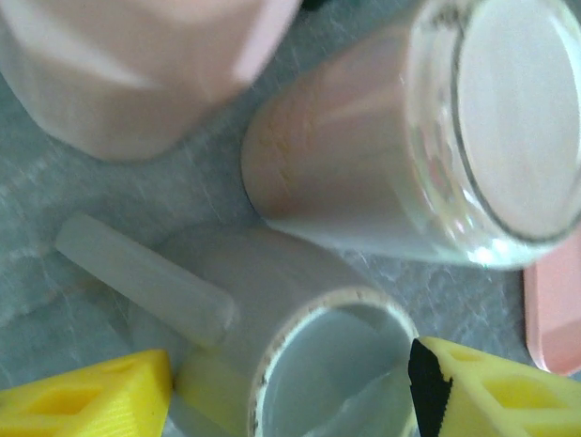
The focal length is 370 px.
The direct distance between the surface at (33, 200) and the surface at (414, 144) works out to 5.6 inches.
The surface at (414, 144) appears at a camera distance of 3.4 inches.
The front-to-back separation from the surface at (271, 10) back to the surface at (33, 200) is 2.6 inches.
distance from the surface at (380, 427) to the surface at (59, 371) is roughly 5.1 inches
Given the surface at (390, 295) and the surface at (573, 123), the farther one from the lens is the surface at (390, 295).
